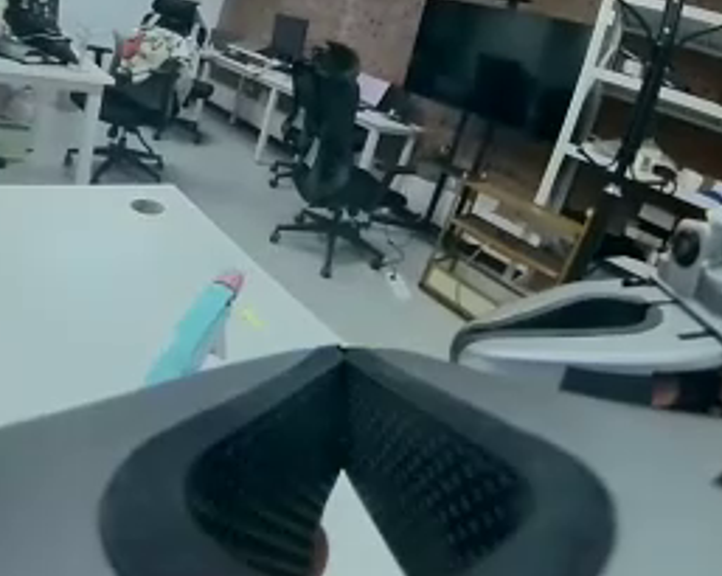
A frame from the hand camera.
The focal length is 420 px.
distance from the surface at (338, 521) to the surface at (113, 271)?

~0.397 meters.

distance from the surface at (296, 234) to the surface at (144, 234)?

~2.021 meters.

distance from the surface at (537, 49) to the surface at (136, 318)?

~2.652 meters.

